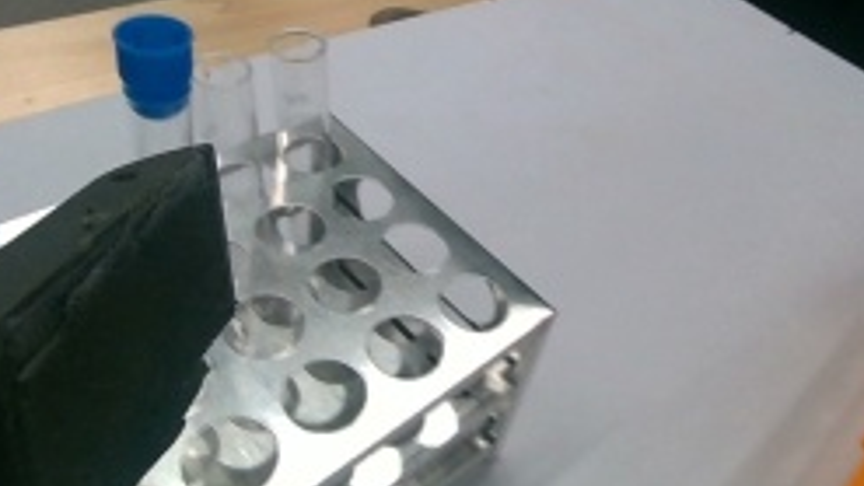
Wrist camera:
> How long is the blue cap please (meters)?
Approx. 0.023 metres
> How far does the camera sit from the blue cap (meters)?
Approx. 0.165 metres
